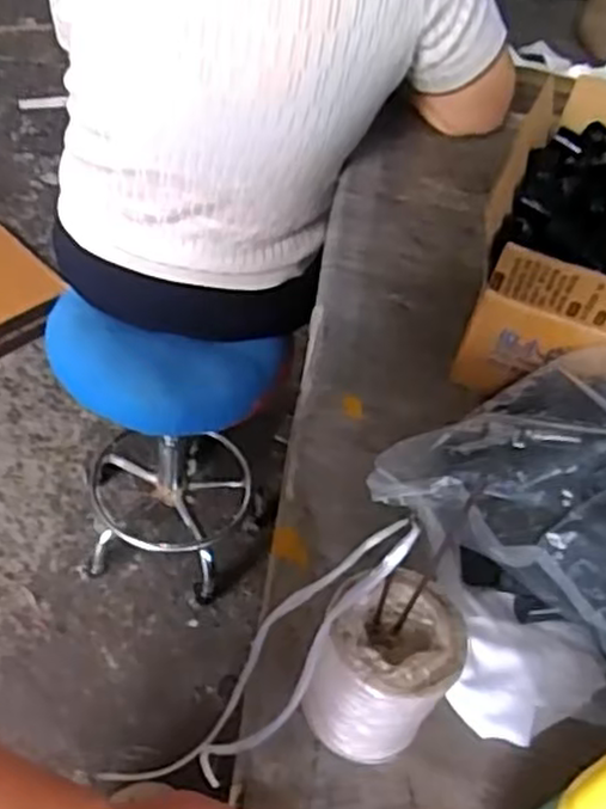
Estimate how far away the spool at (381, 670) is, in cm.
49.6
